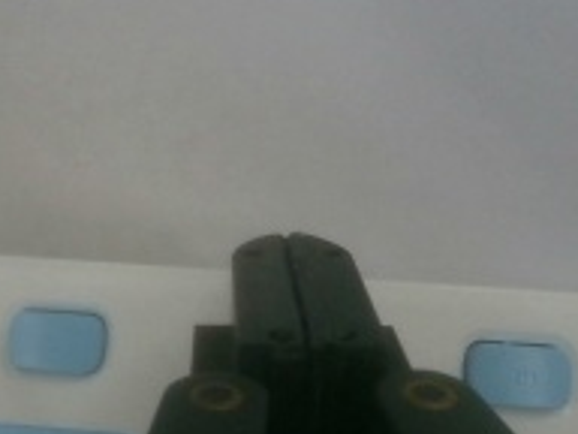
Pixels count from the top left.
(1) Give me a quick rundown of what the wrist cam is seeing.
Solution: A dark gripper is at the bottom centre, in front of a white surface with light blue rounded rectangular parts that look like buttons. Above that is a plain grey area. The image is a bit blurry.
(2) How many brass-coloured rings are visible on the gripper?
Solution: Two.
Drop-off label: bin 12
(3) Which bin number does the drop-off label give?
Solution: Bin 12.
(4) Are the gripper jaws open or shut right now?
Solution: The jaws are shut.
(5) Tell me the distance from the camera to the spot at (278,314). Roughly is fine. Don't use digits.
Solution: eight centimetres
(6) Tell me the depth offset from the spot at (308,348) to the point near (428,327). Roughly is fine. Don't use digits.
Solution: five centimetres
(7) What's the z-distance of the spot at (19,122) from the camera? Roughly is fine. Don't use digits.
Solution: sixteen centimetres
